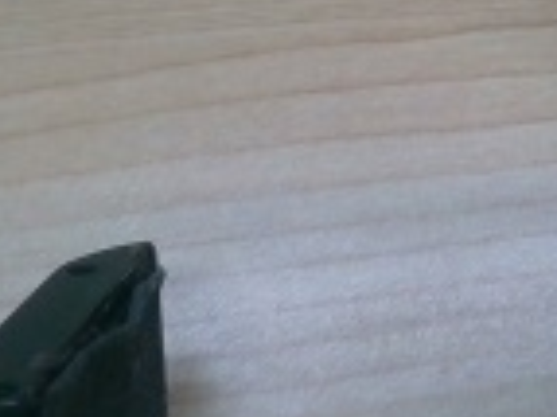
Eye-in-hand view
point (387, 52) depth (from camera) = 0.13 metres.
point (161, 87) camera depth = 0.13 metres.
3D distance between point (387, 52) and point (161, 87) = 0.04 metres.
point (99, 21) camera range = 0.14 metres.
